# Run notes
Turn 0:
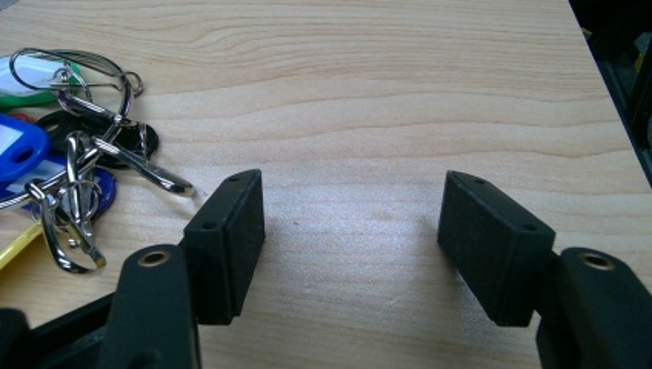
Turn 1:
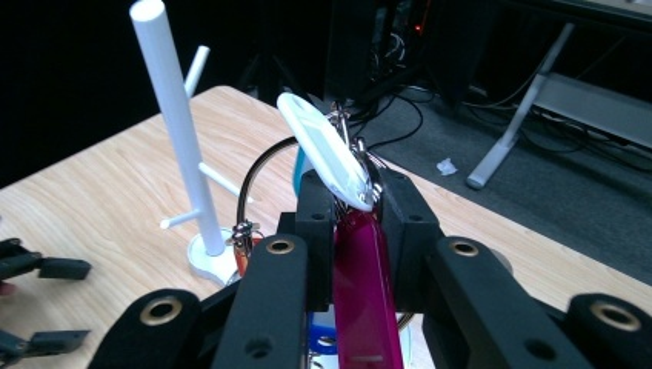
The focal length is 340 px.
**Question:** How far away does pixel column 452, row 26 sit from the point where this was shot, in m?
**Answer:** Approx. 1.528 m.

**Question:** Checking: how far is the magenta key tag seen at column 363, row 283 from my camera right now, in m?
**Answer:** Approx. 0.084 m.

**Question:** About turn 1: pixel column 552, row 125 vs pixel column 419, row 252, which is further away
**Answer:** Pixel column 552, row 125.

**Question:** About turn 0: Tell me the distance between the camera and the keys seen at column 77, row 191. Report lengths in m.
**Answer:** Approx. 0.101 m.

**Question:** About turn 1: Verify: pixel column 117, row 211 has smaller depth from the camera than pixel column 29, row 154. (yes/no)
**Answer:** Yes.

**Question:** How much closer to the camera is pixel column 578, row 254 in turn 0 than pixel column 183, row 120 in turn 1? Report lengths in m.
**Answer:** 0.183 m.

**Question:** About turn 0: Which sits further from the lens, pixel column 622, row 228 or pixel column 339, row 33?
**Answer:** Pixel column 339, row 33.

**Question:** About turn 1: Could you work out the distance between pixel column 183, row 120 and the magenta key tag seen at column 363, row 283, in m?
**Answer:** Approx. 0.210 m.

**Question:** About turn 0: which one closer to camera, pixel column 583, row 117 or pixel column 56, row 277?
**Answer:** Pixel column 56, row 277.

